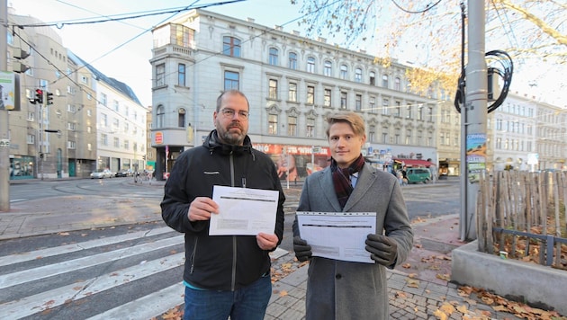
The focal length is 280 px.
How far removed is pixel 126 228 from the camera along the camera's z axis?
7.48 m

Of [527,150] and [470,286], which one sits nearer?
[470,286]

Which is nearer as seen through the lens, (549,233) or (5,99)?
(549,233)

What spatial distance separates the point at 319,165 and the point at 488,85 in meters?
26.1

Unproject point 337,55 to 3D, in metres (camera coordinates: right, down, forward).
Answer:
(6.61, -12.94, 34.03)

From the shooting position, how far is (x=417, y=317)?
2.98 meters

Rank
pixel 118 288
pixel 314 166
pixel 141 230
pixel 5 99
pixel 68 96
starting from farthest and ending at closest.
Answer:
1. pixel 68 96
2. pixel 314 166
3. pixel 5 99
4. pixel 141 230
5. pixel 118 288

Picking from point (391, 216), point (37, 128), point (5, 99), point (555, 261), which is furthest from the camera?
point (37, 128)

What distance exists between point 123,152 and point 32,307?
210 ft

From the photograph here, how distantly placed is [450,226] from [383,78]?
34593 mm

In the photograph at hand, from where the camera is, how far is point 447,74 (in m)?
11.8

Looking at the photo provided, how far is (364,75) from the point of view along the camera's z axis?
119ft

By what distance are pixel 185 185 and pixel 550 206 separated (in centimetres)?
434

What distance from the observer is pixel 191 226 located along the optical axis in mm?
1755

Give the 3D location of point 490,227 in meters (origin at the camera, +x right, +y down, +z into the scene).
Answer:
(2.81, 0.92, 3.74)

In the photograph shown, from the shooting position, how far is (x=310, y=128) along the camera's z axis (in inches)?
1289

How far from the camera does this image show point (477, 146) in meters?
5.56

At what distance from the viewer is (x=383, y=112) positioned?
1485 inches

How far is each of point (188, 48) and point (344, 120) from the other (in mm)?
28566

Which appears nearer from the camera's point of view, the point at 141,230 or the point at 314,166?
the point at 141,230

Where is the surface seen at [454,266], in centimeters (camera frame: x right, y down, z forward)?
(238, 148, 382)

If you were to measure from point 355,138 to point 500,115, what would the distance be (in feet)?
211

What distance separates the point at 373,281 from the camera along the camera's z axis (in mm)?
1849
